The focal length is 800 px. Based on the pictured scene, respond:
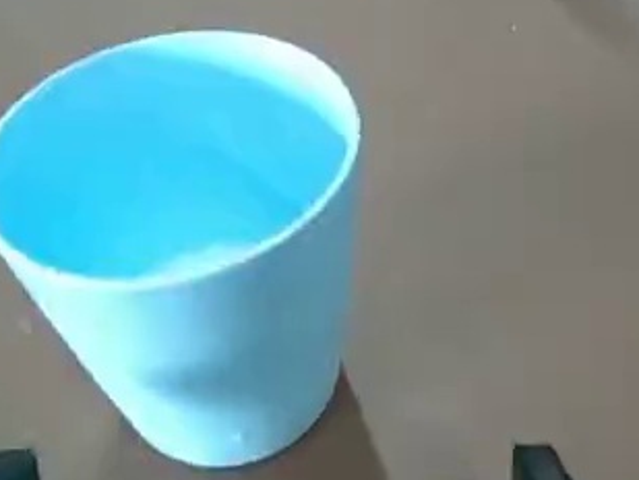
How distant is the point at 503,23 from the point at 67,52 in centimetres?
18.4

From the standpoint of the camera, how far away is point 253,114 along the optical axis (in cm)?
18.5

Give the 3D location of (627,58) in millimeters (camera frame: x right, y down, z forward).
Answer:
(118, -69, 300)

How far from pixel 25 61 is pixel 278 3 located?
0.111m

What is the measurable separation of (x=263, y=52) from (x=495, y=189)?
0.114 m

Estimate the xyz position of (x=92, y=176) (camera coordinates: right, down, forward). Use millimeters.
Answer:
(-53, -15, 186)

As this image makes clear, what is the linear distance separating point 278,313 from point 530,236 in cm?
11.6

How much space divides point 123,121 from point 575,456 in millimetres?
133

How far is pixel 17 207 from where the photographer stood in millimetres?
166

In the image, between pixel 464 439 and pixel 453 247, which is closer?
pixel 464 439

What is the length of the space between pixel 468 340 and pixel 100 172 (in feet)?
0.348

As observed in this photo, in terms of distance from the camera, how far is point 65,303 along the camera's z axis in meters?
0.144

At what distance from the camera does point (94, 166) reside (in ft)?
0.610

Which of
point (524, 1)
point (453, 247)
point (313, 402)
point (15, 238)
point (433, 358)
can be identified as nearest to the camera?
point (15, 238)

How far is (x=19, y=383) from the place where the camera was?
0.223 meters

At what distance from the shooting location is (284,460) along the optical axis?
0.659ft

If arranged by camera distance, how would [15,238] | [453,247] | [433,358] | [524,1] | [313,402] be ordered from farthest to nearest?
[524,1] → [453,247] → [433,358] → [313,402] → [15,238]

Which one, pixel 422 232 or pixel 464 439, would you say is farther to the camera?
pixel 422 232

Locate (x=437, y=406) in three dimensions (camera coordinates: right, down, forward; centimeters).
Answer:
(3.0, 4.2, 20.7)

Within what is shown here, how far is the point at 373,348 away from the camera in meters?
0.220

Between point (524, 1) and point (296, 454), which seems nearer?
point (296, 454)

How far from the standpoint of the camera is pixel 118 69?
0.176 metres

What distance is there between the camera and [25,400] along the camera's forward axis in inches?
8.61
